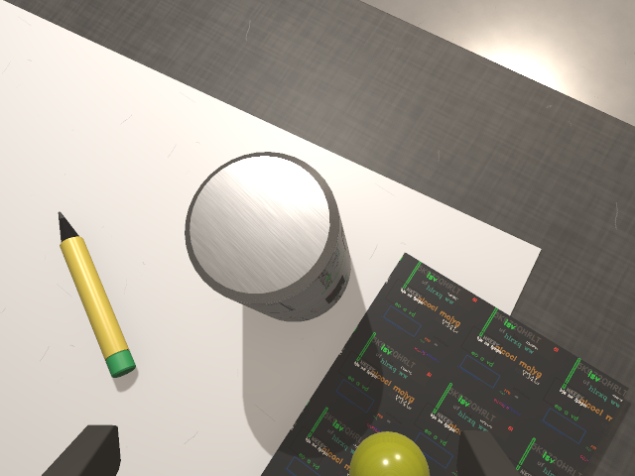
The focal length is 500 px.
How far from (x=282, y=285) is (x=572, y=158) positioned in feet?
0.75

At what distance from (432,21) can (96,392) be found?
52.07 inches

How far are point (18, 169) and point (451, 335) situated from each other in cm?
33.7

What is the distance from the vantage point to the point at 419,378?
0.30 m

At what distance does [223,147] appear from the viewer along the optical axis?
366mm

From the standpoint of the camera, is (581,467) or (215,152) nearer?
(581,467)

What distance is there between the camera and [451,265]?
0.33 meters

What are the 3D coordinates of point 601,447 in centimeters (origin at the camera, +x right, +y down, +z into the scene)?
(16.5, 12.2, 29.2)

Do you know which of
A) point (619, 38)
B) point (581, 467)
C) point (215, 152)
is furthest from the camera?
point (619, 38)

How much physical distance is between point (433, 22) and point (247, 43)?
113.0 cm

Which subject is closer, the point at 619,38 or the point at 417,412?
the point at 417,412

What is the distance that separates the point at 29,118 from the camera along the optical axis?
39.2cm

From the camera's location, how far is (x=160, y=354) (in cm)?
33.4

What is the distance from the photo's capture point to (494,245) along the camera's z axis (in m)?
0.33

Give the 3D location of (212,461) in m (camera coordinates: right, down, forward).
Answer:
(-0.065, 0.140, 0.314)

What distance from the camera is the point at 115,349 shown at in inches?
12.72

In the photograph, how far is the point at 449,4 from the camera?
4.495 ft
